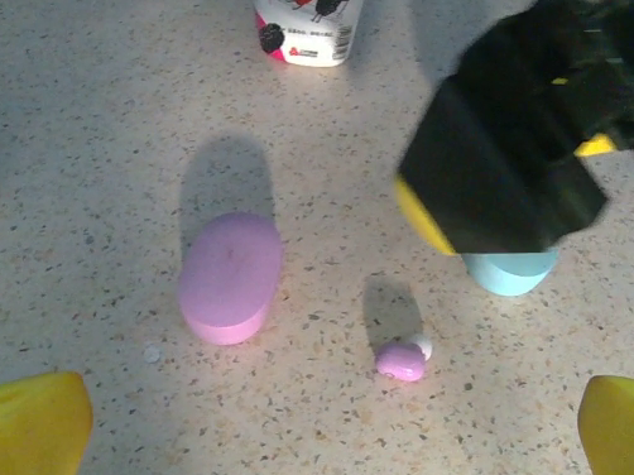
1. How far is the lilac case at [231, 276] displaced sideways from the gripper fingers? Tell me briefly.
Estimate: 4.3 centimetres left.
2. How far is the pink earbud at [403, 360] displaced sideways from the gripper fingers? Tell me briefly.
Estimate: 2.9 centimetres right.
3. From the fingertips, how far forward (along the gripper axis) is the lilac case at [231, 276]? Tell me briefly.
10.6 centimetres or so.
4. How far in front of the tool tip does the pink earbud at [403, 360] sit along the gripper's pointing direction, ignoring sideways offset? Tell me briefly.
Still 8.8 centimetres.
